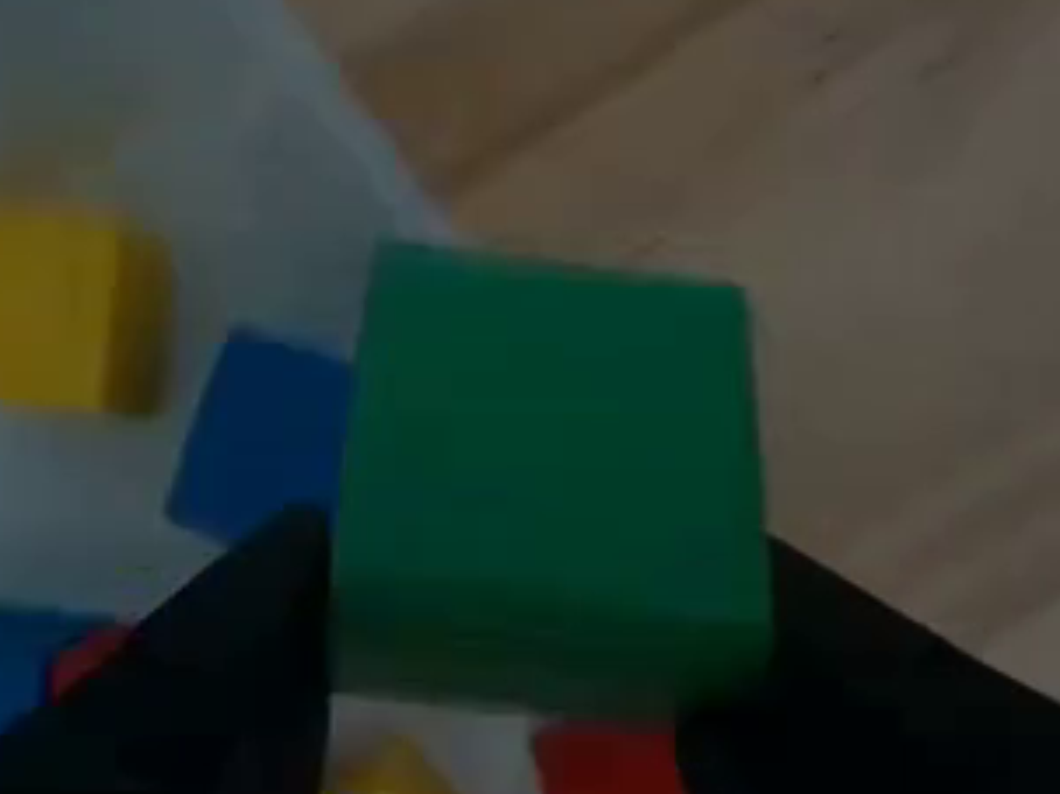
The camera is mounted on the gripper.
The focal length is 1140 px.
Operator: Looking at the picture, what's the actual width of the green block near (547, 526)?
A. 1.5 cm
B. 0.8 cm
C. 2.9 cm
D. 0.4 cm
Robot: C. 2.9 cm
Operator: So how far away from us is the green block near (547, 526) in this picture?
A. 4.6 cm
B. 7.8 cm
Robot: B. 7.8 cm
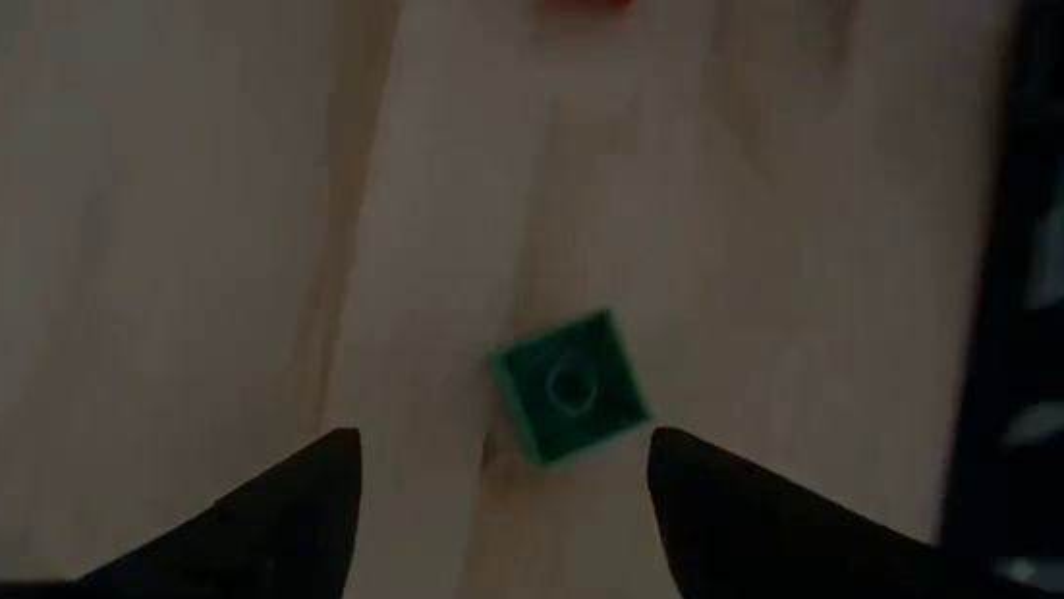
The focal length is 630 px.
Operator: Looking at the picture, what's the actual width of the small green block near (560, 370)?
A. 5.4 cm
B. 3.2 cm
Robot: B. 3.2 cm
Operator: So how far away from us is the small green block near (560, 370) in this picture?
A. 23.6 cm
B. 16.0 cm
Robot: B. 16.0 cm
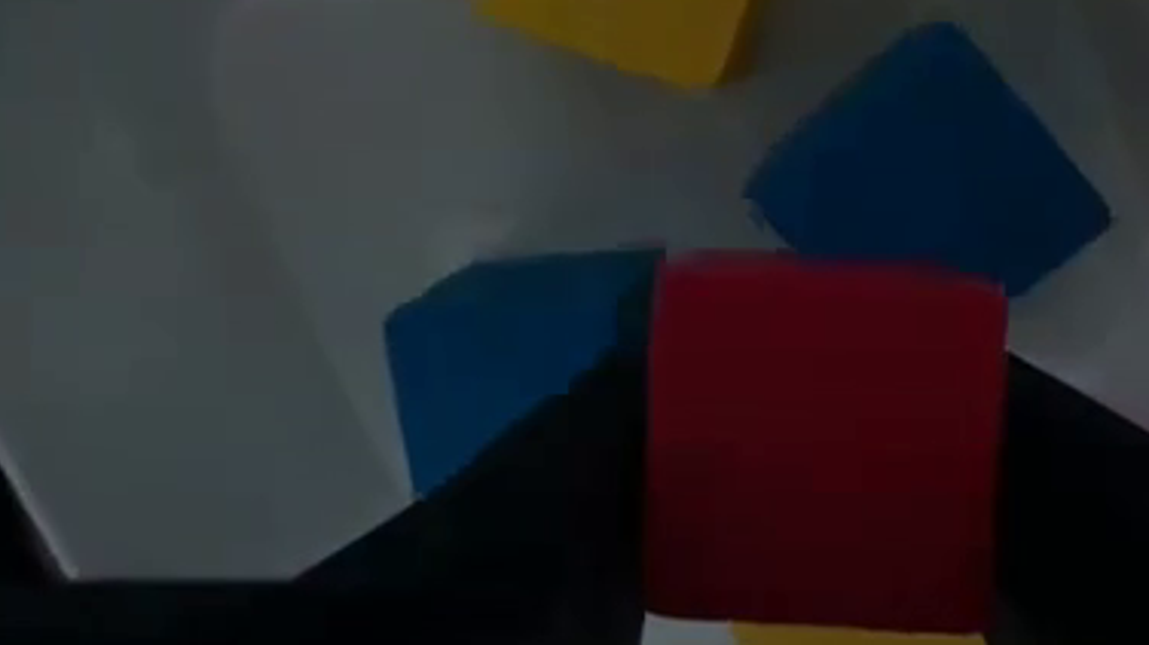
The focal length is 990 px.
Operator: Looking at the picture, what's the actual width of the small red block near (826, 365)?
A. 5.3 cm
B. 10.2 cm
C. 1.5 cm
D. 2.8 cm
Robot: D. 2.8 cm
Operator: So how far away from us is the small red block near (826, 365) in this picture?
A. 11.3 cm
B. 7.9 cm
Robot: B. 7.9 cm
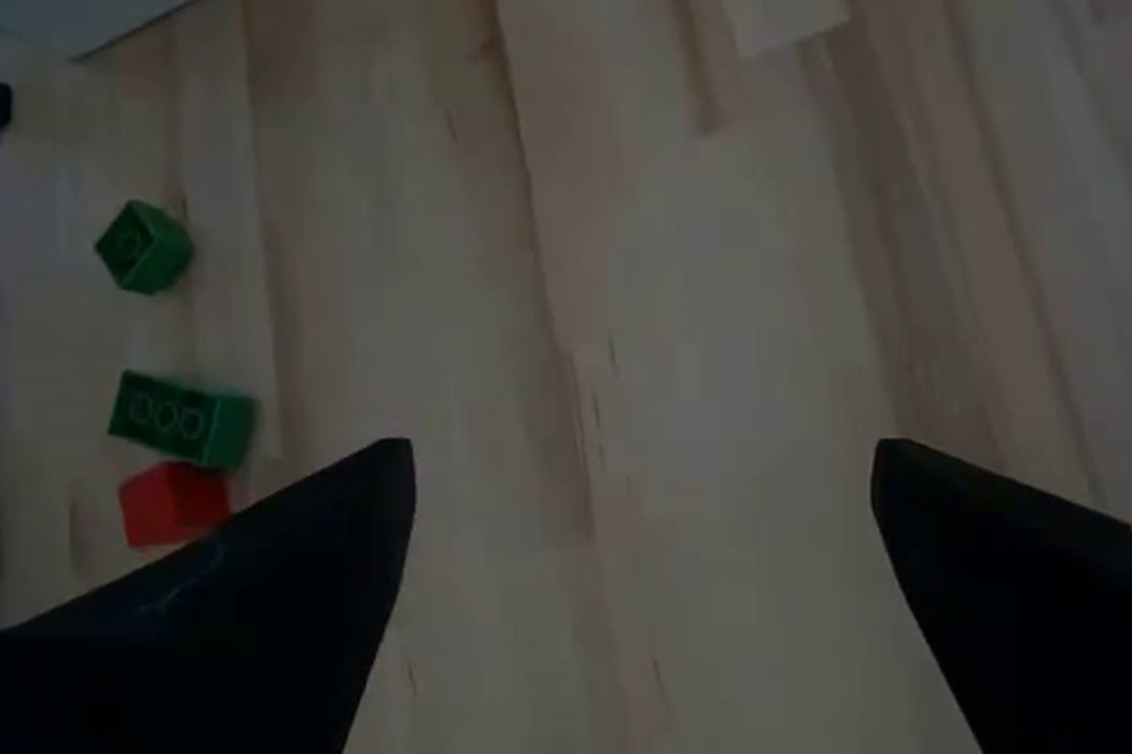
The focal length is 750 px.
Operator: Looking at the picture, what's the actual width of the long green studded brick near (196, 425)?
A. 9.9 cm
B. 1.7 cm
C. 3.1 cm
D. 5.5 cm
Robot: C. 3.1 cm
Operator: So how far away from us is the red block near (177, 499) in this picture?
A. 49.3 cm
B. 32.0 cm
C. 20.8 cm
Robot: B. 32.0 cm
